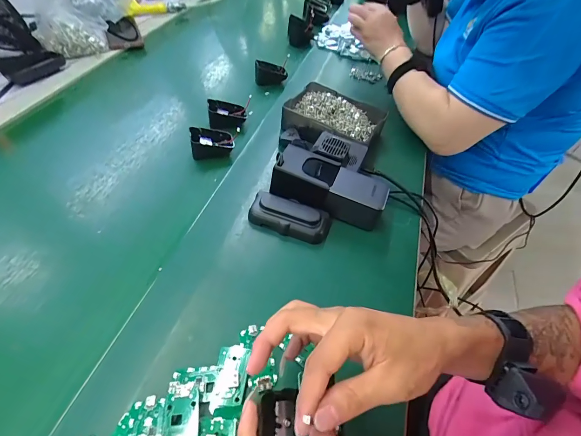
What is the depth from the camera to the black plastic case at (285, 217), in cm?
44.1
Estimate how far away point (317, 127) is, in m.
0.56
